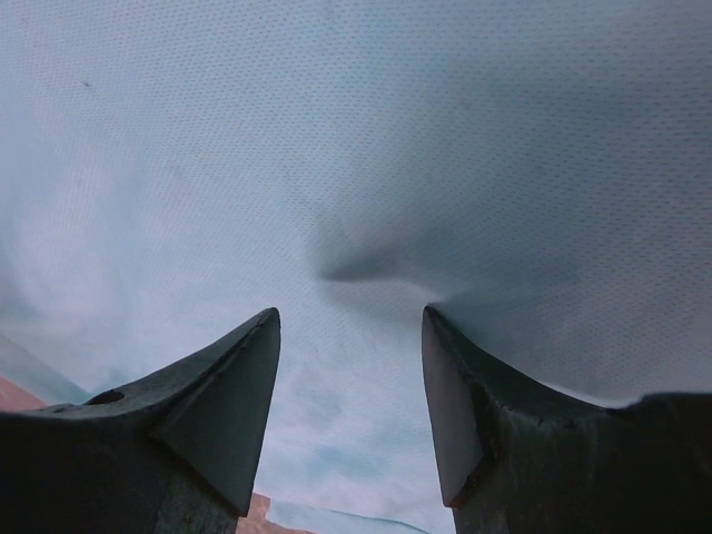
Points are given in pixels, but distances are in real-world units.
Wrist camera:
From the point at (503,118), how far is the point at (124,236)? Approximately 0.171 meters.
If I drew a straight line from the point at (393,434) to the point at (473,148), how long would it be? Approximately 0.144 meters.
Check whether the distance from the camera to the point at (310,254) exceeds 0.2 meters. No.
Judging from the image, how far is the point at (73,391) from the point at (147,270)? Approximately 0.237 meters.
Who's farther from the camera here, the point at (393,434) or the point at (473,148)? The point at (393,434).
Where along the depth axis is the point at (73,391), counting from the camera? Approximately 0.364 meters.
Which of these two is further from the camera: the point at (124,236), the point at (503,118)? The point at (124,236).
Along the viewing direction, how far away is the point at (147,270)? Approximately 0.204 meters.
